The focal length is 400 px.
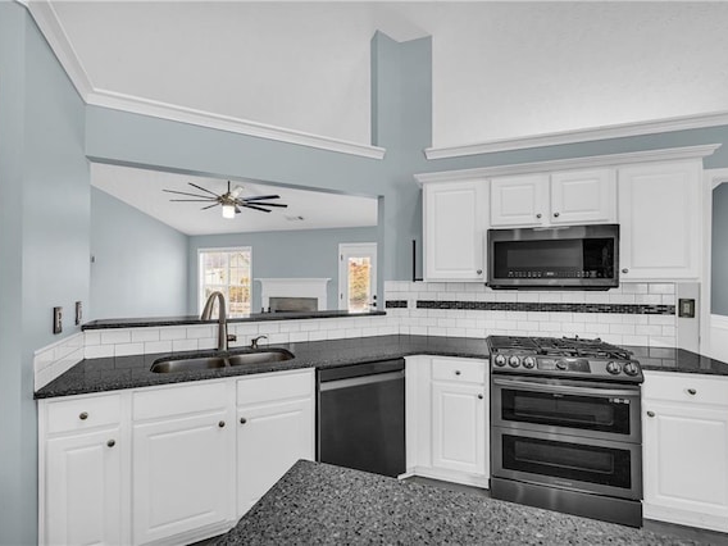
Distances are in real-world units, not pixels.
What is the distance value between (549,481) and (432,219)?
1877mm

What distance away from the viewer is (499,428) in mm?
2492

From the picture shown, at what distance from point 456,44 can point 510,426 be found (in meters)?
3.06

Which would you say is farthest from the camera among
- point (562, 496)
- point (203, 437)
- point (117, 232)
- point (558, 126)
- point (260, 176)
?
point (117, 232)

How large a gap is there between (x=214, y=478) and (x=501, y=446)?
66.5 inches

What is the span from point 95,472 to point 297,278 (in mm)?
6291

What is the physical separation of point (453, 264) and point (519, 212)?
0.60 meters

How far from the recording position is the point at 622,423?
2.30m

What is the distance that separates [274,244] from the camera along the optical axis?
27.2ft

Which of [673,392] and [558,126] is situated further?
[558,126]

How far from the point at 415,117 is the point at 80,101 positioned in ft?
8.17

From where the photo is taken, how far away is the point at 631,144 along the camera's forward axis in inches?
116

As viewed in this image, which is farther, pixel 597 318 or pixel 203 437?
pixel 597 318

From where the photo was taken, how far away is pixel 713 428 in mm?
2206

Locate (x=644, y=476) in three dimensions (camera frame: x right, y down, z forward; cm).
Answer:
(159, 115, 230)

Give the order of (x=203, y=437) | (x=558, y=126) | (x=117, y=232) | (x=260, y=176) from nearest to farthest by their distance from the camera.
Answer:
(x=203, y=437)
(x=260, y=176)
(x=558, y=126)
(x=117, y=232)

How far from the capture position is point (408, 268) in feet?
11.3

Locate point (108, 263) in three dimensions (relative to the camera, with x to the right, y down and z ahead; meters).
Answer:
(-4.36, -0.16, 6.65)

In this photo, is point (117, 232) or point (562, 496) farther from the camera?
point (117, 232)

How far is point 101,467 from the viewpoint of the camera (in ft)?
5.76

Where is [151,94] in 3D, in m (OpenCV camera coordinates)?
(-2.00, -1.69, 3.69)

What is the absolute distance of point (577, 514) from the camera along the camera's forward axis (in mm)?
2347

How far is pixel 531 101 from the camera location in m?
3.89
